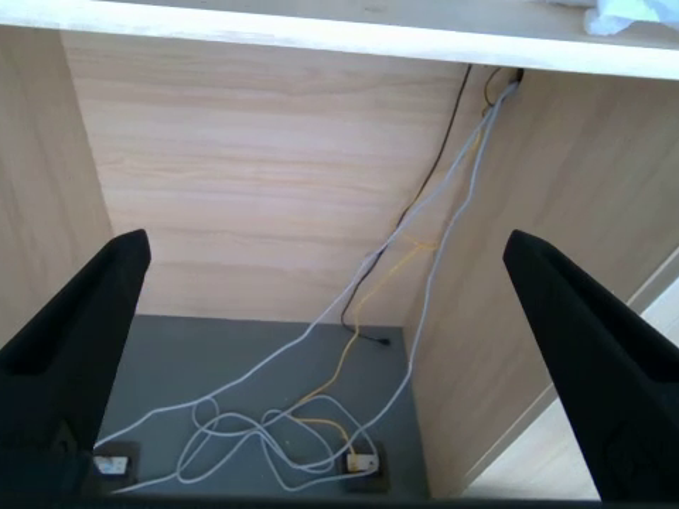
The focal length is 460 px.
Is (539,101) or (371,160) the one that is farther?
(371,160)

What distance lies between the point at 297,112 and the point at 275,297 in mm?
522

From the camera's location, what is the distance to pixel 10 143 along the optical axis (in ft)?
2.003

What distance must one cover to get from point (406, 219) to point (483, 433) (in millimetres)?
448

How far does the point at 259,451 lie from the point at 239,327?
0.329 metres

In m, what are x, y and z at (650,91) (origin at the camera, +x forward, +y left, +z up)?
(0.539, -0.333, 0.176)

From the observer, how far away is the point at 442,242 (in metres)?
1.071

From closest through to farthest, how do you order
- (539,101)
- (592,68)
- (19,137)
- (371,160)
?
(592,68) → (19,137) → (539,101) → (371,160)

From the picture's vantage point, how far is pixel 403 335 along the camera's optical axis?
4.223 ft

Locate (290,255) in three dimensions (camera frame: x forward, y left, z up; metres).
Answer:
(1.111, 0.114, -0.003)

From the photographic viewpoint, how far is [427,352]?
111.9 cm

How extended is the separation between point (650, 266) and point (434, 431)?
664mm

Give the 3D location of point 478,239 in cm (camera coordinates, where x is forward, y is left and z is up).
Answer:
(90.1, -25.9, 2.6)

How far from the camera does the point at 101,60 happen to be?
2.490ft

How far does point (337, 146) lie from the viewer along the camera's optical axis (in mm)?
913

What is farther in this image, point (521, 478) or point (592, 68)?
point (521, 478)

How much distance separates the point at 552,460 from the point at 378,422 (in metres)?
0.425

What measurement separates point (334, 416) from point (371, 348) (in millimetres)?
212

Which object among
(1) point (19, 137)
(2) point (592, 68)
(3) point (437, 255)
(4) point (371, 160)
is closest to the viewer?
(2) point (592, 68)

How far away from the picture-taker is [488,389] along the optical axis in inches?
32.61

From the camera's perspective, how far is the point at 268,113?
2.801ft

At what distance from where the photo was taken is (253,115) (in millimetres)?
854

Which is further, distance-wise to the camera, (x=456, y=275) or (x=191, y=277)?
(x=191, y=277)
